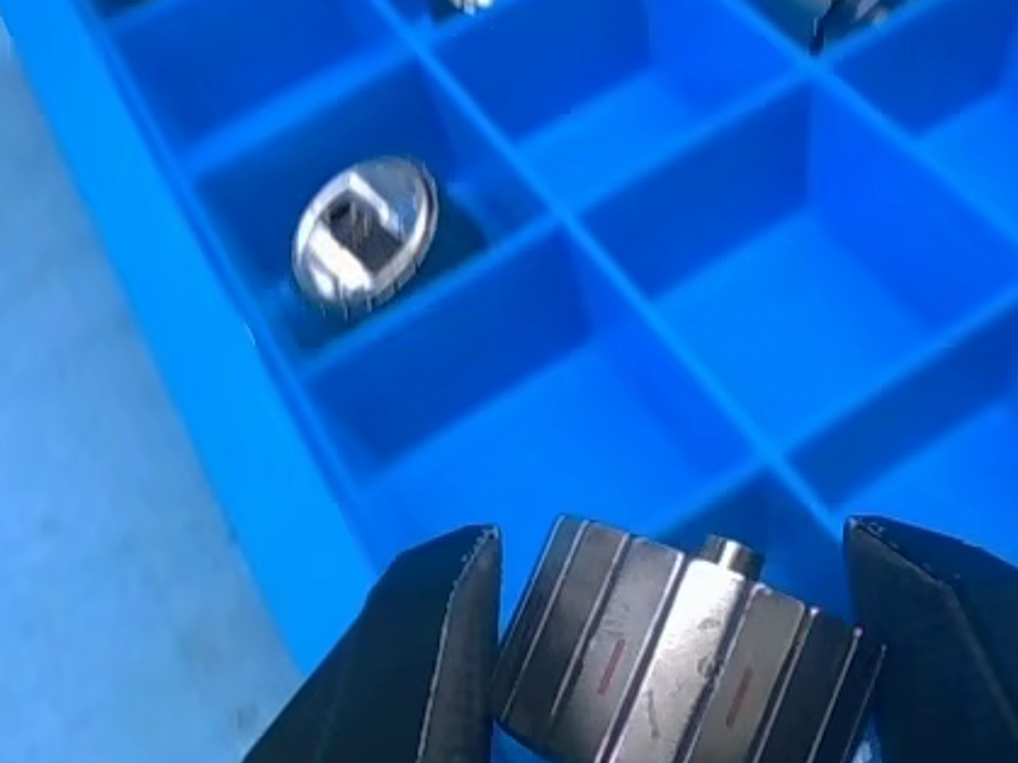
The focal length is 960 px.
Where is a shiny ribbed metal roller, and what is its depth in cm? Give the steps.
Pixel: (693, 688)
Endpoints: (509, 630), (854, 752)
Size in the image = sqrt((854 - 509)^2 + (752 - 630)^2) = 366 px
Real size ≈ 3.4 cm
Depth = focal length * real size / size in the image = 960 * 3.4 / 366 = 8.9 cm
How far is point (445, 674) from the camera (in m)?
0.073
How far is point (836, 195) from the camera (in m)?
0.169
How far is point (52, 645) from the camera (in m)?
0.172
